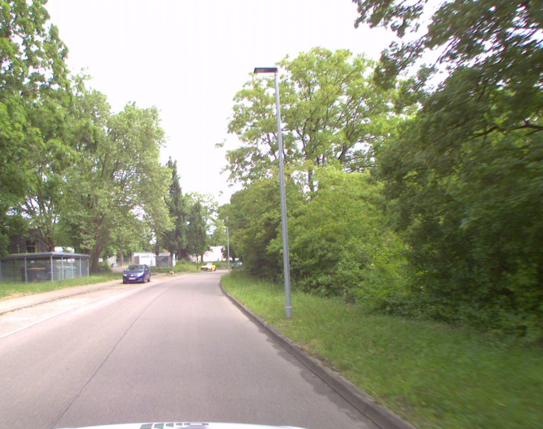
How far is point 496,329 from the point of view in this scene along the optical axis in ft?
26.9

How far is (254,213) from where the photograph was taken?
22.8m

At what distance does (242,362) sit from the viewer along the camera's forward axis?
6.52 m

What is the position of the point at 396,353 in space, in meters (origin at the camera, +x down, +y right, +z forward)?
(1.89, 1.61, 6.16)

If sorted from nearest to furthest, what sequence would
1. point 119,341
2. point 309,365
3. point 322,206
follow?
point 309,365 < point 119,341 < point 322,206

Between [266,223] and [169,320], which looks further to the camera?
[266,223]

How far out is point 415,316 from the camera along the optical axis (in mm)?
10272

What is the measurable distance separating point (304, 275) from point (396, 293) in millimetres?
6871

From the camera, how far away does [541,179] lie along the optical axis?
6.60 metres

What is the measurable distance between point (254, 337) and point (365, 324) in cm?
217

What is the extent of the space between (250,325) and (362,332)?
132 inches

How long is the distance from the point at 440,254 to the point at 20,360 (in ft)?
27.0

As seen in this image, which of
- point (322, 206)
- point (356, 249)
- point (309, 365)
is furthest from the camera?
point (322, 206)

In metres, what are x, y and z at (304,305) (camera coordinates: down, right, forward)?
(2.50, 0.79, 12.14)

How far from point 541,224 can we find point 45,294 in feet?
65.3

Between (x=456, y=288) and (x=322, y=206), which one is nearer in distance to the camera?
(x=456, y=288)

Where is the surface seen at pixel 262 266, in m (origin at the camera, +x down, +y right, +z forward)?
(3.49, -0.85, 29.01)

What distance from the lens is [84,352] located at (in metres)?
6.80

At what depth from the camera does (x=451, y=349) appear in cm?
643

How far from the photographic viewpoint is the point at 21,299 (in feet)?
54.7

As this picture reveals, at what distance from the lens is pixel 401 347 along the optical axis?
6.80m

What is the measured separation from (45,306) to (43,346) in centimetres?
828
